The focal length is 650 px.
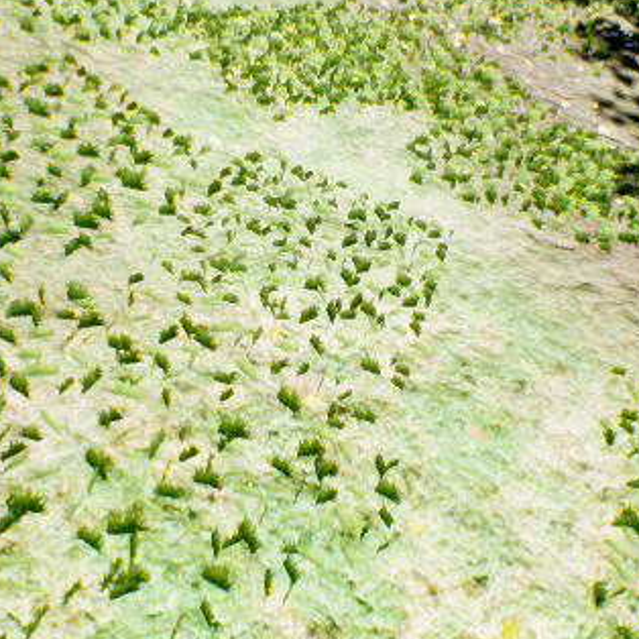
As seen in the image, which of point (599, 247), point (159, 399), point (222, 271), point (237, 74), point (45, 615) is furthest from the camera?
point (237, 74)

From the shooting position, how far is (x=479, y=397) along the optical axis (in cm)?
302

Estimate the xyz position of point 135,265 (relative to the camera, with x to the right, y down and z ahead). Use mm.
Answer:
(-844, -263, 3021)

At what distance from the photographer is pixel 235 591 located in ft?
7.11

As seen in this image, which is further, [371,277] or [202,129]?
[202,129]

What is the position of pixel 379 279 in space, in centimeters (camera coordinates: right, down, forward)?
(32, -22, 341)

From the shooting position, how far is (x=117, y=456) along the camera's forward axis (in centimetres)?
234

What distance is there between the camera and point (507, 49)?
6.03 m

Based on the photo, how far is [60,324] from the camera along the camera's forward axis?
2.68 meters

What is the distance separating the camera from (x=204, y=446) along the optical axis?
8.08ft

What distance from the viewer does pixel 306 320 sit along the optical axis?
10.0ft

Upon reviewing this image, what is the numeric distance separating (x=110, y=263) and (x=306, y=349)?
3.19 ft

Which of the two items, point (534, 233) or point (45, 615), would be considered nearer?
point (45, 615)

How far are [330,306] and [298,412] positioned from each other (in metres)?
0.63

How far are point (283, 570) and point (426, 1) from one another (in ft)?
18.7

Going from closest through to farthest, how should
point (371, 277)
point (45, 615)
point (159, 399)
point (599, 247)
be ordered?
point (45, 615) < point (159, 399) < point (371, 277) < point (599, 247)

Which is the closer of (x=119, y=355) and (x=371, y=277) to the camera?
(x=119, y=355)

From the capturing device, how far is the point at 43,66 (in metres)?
3.88

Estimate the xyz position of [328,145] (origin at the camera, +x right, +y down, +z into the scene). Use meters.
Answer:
(0.07, -1.16, 4.19)

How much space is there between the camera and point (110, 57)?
420 cm

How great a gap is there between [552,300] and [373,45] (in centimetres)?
278

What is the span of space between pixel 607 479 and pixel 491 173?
225cm

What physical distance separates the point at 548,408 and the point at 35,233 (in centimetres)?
251
